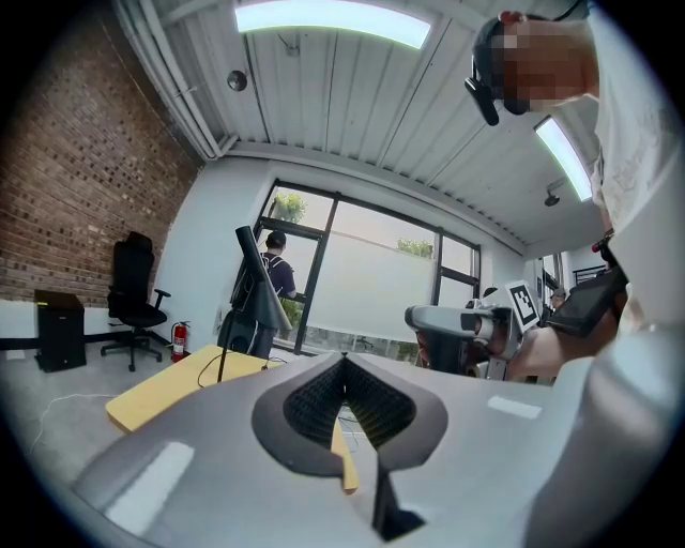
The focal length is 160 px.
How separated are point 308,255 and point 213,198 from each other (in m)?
1.478

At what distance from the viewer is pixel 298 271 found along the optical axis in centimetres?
196.5

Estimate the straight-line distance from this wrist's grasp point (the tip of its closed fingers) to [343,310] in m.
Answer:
1.889

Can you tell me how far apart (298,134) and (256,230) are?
1.334 meters

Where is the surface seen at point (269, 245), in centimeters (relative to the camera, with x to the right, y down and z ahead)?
(-70.4, -27.0, 150.4)

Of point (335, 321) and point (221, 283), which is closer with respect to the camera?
point (221, 283)

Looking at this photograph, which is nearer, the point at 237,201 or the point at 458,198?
the point at 237,201

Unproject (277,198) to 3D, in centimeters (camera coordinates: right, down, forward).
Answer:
(-90.0, -107.0, 210.9)

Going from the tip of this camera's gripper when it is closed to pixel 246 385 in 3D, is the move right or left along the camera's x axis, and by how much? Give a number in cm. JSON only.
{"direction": "left", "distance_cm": 5.9}

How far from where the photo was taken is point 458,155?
4.317 ft

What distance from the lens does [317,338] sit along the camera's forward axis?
187.2 centimetres

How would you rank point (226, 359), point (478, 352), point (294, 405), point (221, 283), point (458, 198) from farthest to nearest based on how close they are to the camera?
1. point (458, 198)
2. point (221, 283)
3. point (226, 359)
4. point (478, 352)
5. point (294, 405)

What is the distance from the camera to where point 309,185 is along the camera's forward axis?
6.973ft

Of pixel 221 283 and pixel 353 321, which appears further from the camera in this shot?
pixel 353 321

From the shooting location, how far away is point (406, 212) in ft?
7.191

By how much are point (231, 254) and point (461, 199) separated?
312.0cm

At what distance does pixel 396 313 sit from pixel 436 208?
1.576 metres

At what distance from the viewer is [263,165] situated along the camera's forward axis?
1.811m

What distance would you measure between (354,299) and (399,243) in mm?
1033

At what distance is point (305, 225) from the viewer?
209.3 centimetres

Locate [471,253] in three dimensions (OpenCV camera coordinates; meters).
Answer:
(2.355, -0.356, 2.423)

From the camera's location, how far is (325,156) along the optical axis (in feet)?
5.873

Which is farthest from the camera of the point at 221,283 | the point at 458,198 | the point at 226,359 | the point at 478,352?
the point at 458,198

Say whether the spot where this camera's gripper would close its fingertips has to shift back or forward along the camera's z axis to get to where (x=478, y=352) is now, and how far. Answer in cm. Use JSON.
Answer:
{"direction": "forward", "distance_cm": 5.0}

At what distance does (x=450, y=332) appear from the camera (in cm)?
15.9

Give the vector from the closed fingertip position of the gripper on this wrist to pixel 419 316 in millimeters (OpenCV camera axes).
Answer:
(85, -2, 66)

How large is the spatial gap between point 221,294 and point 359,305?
1612 millimetres
